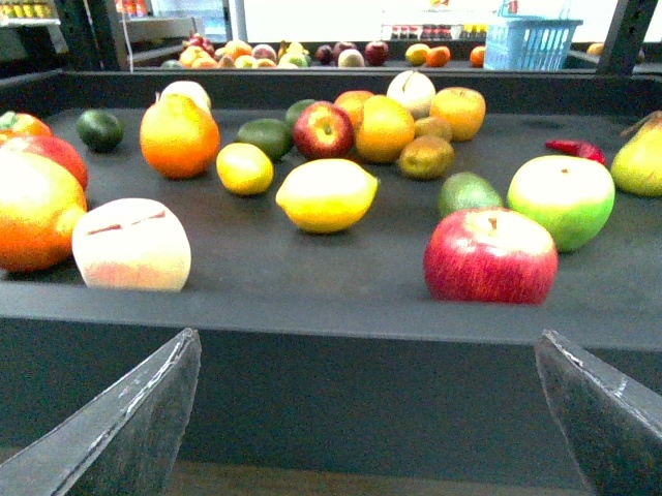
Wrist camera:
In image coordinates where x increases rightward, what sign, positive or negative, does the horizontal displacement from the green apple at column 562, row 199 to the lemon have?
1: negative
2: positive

1

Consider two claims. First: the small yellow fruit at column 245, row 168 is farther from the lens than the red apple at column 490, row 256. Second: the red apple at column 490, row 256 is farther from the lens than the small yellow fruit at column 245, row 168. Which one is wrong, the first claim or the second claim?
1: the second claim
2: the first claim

1

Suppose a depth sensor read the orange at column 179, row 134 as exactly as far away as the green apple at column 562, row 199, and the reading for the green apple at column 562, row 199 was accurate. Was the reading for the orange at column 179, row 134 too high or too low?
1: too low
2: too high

1

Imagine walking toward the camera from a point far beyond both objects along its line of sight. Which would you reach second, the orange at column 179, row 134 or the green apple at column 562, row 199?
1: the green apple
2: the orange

1

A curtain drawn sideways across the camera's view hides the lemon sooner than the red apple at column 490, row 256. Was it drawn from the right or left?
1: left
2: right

1

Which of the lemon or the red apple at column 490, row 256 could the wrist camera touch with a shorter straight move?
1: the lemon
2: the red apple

2

